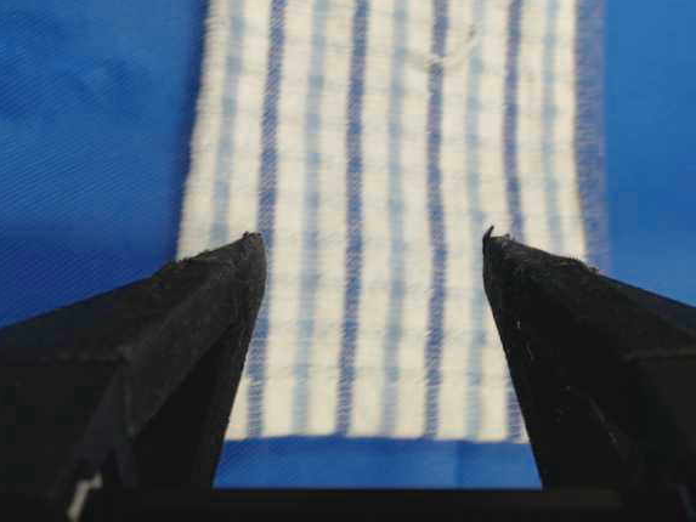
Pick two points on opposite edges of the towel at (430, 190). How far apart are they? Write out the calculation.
True size: about 14.4 cm
Endpoints: (185, 190), (601, 190)
Size in the image = 601 - 185 = 416 px
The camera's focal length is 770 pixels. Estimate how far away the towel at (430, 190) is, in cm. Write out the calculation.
Depth = focal length * true size / size in the image = 770 * 14.4 / 416 = 26.7 cm
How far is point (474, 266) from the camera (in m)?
0.26
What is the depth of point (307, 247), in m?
0.24
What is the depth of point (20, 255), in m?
0.22
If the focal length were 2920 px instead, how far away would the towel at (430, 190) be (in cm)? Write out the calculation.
Depth = focal length * true size / size in the image = 2920 * 14.4 / 416 = 101.1 cm
